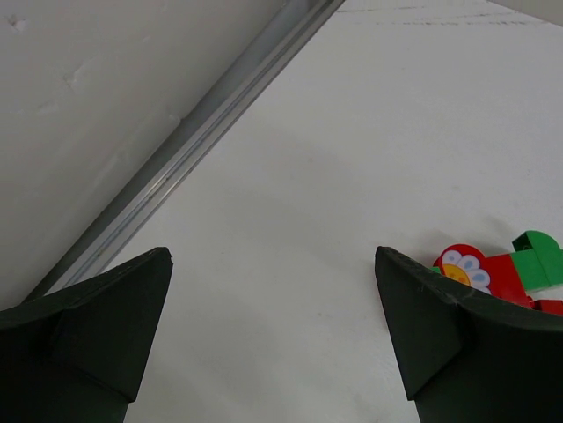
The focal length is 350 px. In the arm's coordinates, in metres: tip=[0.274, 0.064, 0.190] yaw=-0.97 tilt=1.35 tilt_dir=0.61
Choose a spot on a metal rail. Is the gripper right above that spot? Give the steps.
Metal rail: pixel (202, 150)
Where the gripper would land: (283, 322)
Gap right in the image: about -0.093 m
Gap up in the image: about 0.192 m
Image right, in the arm's axes = (cos(yaw), sin(yaw)) = (cos(-0.97), sin(-0.97)) = (0.565, -0.825)
Image up, in the arm's axes = (-sin(yaw), cos(yaw)) = (0.825, 0.565)
Move = gap right * image right + gap up * image up = -0.093 * (0.565, -0.825) + 0.192 * (0.825, 0.565) = (0.106, 0.185) m
Target = tip + move = (0.274, 0.064) + (0.106, 0.185) = (0.380, 0.249) m
Length of the move = sqrt(0.106^2 + 0.185^2) = 0.213 m
Lined up (within 0.02 m)? 0.213 >= 0.02, so no
